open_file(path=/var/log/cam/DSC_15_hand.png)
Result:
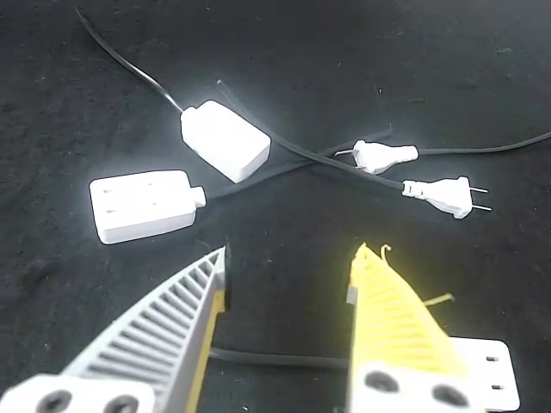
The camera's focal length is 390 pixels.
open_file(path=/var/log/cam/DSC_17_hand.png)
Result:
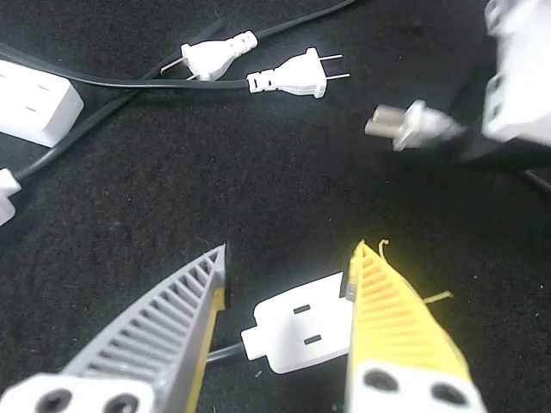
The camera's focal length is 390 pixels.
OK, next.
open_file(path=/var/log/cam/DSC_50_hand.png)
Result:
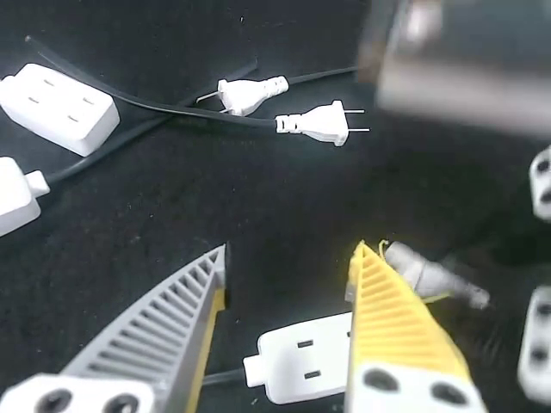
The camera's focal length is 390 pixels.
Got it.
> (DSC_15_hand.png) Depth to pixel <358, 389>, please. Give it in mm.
About 76 mm
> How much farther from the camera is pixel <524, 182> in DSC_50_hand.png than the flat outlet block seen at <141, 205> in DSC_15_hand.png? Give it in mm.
35 mm
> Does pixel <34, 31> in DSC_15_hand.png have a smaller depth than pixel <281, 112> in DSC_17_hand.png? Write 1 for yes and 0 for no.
0
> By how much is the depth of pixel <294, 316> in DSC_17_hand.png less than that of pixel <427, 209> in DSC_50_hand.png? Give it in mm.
62 mm
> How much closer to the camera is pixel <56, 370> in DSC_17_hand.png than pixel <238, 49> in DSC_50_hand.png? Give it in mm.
86 mm
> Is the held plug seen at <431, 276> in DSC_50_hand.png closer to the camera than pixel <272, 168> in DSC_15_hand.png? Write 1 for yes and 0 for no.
1
